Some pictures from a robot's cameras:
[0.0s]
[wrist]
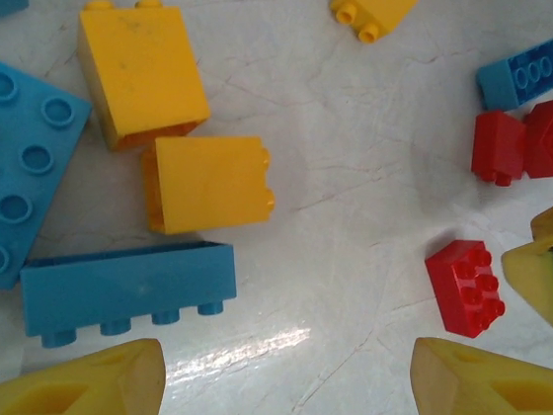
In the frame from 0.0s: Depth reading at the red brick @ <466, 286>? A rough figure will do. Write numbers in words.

eight inches

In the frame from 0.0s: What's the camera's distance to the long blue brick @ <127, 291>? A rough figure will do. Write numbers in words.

five inches

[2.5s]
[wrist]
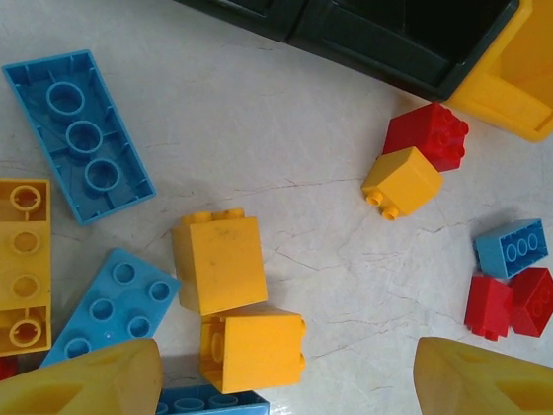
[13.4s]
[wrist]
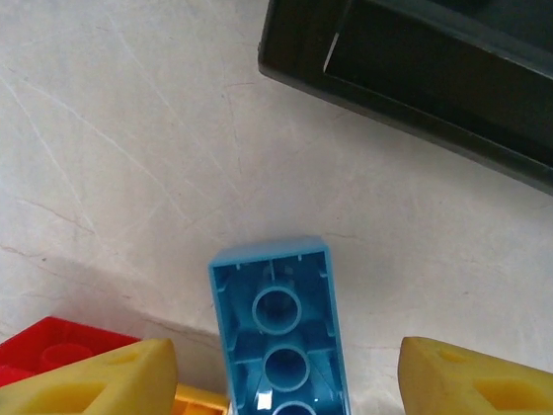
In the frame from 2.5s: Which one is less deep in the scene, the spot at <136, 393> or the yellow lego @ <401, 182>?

the spot at <136, 393>

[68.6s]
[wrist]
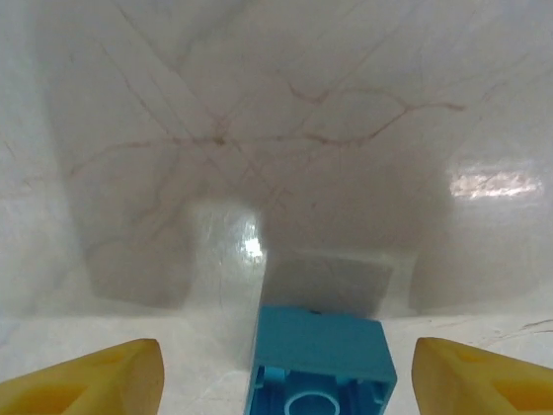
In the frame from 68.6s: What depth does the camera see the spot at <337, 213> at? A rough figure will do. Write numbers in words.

four inches

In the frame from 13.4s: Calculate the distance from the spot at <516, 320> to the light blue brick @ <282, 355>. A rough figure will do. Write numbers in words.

three inches

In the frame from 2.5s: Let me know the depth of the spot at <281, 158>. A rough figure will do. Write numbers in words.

nine inches

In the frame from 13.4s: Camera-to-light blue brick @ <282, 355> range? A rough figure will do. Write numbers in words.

four inches

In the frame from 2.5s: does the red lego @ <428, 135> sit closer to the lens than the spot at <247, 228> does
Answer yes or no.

no

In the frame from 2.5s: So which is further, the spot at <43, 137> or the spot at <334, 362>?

the spot at <334, 362>

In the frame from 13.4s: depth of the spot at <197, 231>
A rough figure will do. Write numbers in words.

five inches

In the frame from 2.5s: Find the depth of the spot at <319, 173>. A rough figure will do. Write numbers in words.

nine inches

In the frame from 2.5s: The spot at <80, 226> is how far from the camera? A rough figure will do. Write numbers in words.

seven inches

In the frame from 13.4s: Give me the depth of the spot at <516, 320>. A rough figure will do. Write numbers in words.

five inches

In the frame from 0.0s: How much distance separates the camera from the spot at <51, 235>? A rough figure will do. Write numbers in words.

five inches

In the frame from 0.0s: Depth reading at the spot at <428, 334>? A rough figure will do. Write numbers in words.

nine inches

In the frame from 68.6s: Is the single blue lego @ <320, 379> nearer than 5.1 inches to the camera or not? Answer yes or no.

yes

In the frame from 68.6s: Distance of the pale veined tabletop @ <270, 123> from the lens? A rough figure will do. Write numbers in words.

three inches

